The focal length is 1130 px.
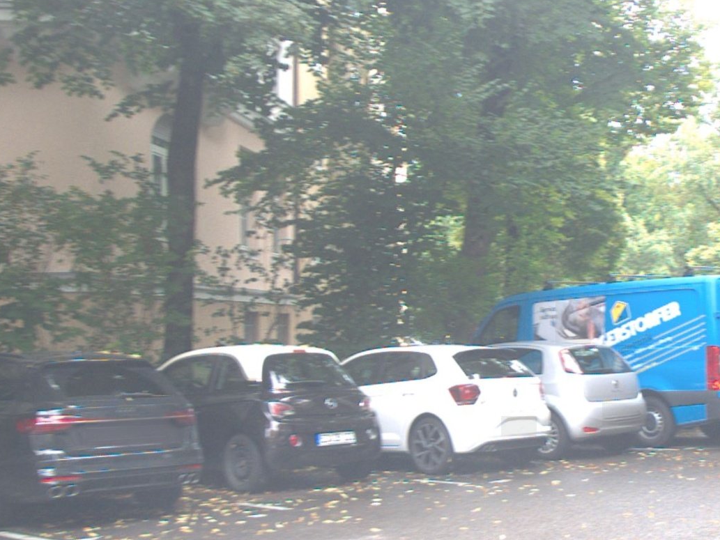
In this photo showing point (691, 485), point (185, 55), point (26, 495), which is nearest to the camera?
point (26, 495)

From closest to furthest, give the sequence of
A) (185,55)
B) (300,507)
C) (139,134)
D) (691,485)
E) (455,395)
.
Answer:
(300,507), (691,485), (455,395), (185,55), (139,134)

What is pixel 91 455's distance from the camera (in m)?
9.30

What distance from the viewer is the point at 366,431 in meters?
11.8

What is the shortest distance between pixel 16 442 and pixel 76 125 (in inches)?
451

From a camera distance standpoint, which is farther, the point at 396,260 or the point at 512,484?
the point at 396,260

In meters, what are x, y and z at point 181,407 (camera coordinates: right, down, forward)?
(-1.53, 1.14, 9.85)

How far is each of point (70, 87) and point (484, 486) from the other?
8.58m

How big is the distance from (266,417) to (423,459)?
242cm

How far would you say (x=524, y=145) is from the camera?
17.2 meters

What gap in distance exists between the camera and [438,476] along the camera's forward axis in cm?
1254

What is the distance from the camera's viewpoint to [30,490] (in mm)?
9245

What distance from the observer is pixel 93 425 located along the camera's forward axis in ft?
30.6

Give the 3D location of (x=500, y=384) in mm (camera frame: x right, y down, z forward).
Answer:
(1601, 1250, 12750)

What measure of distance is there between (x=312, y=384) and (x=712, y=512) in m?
4.21

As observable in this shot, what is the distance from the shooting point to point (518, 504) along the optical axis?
9.89 meters

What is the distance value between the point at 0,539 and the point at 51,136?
39.4ft

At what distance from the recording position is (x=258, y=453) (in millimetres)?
11335

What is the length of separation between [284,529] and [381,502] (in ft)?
5.40

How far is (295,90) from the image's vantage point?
105 feet

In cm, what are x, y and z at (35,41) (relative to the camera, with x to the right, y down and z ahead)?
(-434, -292, 1574)

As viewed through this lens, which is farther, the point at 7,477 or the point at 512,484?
the point at 512,484

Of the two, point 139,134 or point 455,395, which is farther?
point 139,134
